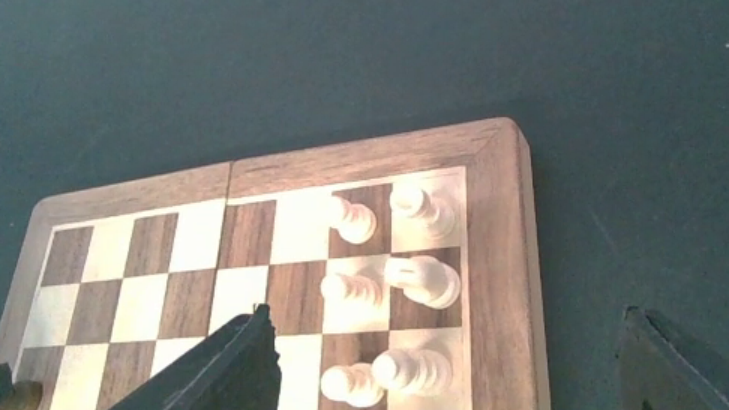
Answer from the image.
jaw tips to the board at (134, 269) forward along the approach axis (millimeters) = 158
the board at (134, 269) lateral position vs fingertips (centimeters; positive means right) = -15
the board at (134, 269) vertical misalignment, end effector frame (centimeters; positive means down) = 11
